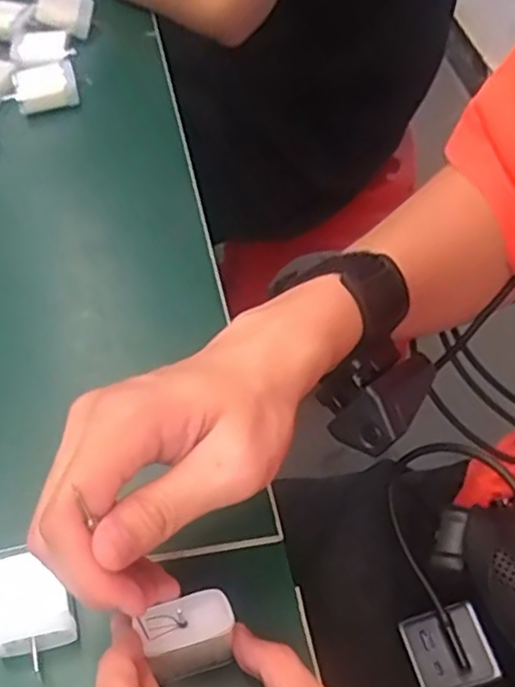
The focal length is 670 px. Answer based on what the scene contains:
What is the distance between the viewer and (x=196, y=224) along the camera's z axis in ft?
1.75

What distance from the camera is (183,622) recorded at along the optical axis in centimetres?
25.9

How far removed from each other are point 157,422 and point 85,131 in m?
0.43

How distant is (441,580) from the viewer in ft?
1.30

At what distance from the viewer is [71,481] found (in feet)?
0.72

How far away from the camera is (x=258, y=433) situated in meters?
0.25

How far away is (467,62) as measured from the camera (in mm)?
1905

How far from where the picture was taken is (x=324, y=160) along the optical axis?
3.046 ft

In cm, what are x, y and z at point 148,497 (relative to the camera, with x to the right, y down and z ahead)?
(-4.0, 5.6, 23.5)

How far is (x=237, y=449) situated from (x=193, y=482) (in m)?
0.02

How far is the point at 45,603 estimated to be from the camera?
0.948ft

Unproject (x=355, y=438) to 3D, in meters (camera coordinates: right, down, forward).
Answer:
(0.047, 0.050, 0.341)

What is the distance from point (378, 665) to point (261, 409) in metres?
0.28

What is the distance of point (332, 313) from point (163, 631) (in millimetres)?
162

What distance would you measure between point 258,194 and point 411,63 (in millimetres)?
220

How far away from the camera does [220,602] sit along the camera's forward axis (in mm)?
263

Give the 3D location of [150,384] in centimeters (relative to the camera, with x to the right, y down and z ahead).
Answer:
(-4.0, 1.7, 25.1)

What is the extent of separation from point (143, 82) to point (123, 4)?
11.0 cm
